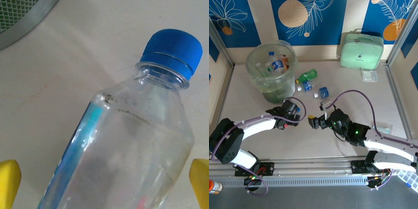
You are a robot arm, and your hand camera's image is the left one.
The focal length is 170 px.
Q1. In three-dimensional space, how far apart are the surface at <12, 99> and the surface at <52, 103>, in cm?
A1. About 3.5 cm.

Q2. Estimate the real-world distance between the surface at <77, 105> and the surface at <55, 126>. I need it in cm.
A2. About 2.3 cm.

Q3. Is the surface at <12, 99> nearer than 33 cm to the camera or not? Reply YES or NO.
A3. YES.

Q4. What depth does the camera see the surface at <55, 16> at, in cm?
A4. About 14.1 cm.

